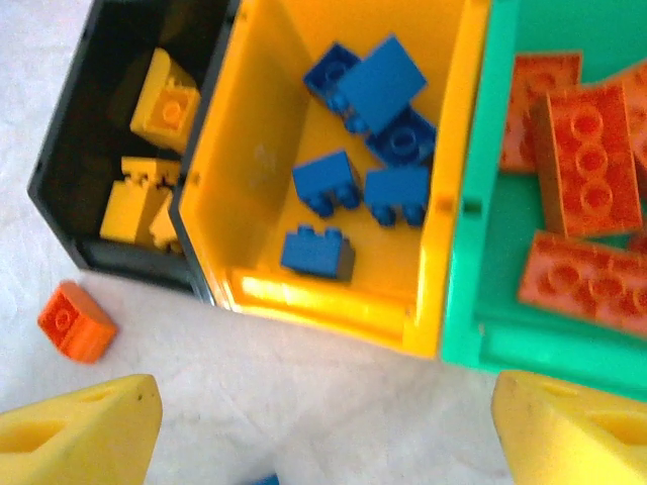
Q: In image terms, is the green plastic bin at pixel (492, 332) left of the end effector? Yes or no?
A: No.
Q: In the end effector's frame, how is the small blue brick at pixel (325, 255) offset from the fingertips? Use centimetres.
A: Right by 0.1 centimetres, then down by 2.1 centimetres, then forward by 11.0 centimetres.
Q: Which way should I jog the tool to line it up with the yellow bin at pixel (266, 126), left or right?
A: Left.
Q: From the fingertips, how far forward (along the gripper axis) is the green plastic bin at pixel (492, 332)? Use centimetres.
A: 5.6 centimetres.
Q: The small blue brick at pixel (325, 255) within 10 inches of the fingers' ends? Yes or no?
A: Yes.
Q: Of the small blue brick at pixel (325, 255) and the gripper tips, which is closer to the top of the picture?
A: The small blue brick at pixel (325, 255).
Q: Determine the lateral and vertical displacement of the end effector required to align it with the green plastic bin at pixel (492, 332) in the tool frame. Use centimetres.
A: Right by 6.7 centimetres, then down by 2.7 centimetres.
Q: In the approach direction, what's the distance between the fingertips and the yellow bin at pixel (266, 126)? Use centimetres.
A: 15.6 centimetres.
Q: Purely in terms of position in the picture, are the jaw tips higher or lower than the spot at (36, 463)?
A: Higher.
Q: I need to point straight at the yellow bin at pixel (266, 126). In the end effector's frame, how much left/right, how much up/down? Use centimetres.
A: Left by 3.1 centimetres, then up by 3.4 centimetres.
